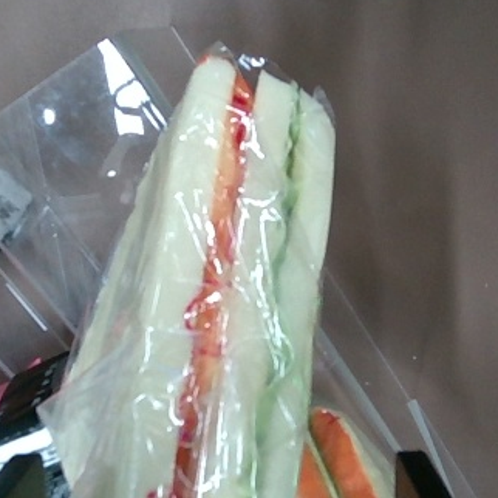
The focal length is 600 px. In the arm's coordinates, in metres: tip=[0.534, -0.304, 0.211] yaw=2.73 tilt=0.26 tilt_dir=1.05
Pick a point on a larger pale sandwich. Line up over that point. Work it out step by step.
Larger pale sandwich: pixel (211, 376)
Spot straight below the gripper: (226, 457)
Offset right in the picture ~ -0.001 m
Offset up in the picture ~ 0.028 m
Picture right, in the arm's axes = (cos(yaw), sin(yaw)) = (cos(2.73), sin(2.73)) = (-0.916, 0.400)
Picture up, in the arm's axes = (-sin(yaw), cos(yaw)) = (-0.400, -0.916)
Move = offset right * picture right + offset up * picture up = -0.001 * (-0.916, 0.400) + 0.028 * (-0.400, -0.916) = (-0.010, -0.026) m
Goal = tip + move = (0.534, -0.304) + (-0.010, -0.026) = (0.524, -0.330) m
Length of the move = sqrt((-0.010)**2 + (-0.026)**2) = 0.028 m
Lined up already (within 0.02 m)? 0.028 >= 0.02, so no
